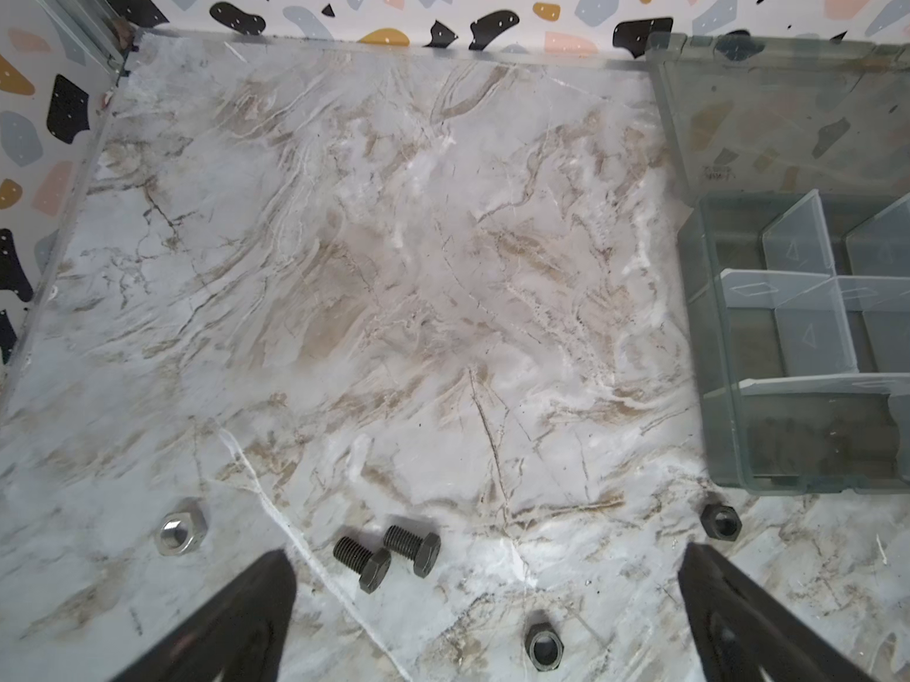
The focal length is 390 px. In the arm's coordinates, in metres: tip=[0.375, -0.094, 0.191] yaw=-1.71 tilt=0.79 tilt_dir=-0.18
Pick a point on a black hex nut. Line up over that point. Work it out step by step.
Black hex nut: pixel (721, 522)
Going straight down, the gripper lands at: (476, 522)
Gap right in the picture ≈ 0.168 m
Gap up in the picture ≈ -0.002 m
Picture right, in the arm's axes = (cos(yaw), sin(yaw)) = (cos(-1.71), sin(-1.71)) = (-0.139, -0.990)
Picture up, in the arm's axes = (-sin(yaw), cos(yaw)) = (0.990, -0.139)
Move = gap right * picture right + gap up * picture up = 0.168 * (-0.139, -0.990) + (-0.002) * (0.990, -0.139) = (-0.025, -0.166) m
Goal = tip + move = (0.375, -0.094) + (-0.025, -0.166) = (0.350, -0.260) m
Distance to move = sqrt((-0.025)^2 + (-0.166)^2) = 0.168 m
Lined up before moving (within 0.02 m)? 0.168 >= 0.02, so no
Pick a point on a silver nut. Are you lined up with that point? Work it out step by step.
Silver nut: pixel (178, 537)
Going straight down, the gripper lands at: (476, 522)
Gap right in the picture ≈ -0.196 m
Gap up in the picture ≈ -0.005 m
Picture right, in the arm's axes = (cos(yaw), sin(yaw)) = (cos(-1.71), sin(-1.71)) = (-0.139, -0.990)
Picture up, in the arm's axes = (-sin(yaw), cos(yaw)) = (0.990, -0.139)
Move = gap right * picture right + gap up * picture up = -0.196 * (-0.139, -0.990) + (-0.005) * (0.990, -0.139) = (0.022, 0.195) m
Goal = tip + move = (0.375, -0.094) + (0.022, 0.195) = (0.397, 0.101) m
Distance to move = sqrt(0.022^2 + 0.195^2) = 0.196 m
Lined up (within 0.02 m)? 0.196 >= 0.02, so no
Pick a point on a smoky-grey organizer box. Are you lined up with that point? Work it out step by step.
Smoky-grey organizer box: pixel (873, 314)
Going straight down, the gripper lands at: (476, 522)
Gap right in the picture ≈ 0.308 m
Gap up in the picture ≈ 0.137 m
Picture right, in the arm's axes = (cos(yaw), sin(yaw)) = (cos(-1.71), sin(-1.71)) = (-0.139, -0.990)
Picture up, in the arm's axes = (-sin(yaw), cos(yaw)) = (0.990, -0.139)
Move = gap right * picture right + gap up * picture up = 0.308 * (-0.139, -0.990) + 0.137 * (0.990, -0.139) = (0.093, -0.324) m
Goal = tip + move = (0.375, -0.094) + (0.093, -0.324) = (0.468, -0.418) m
Distance to move = sqrt(0.093^2 + (-0.324)^2) = 0.337 m
Lined up (within 0.02 m)? 0.337 >= 0.02, so no
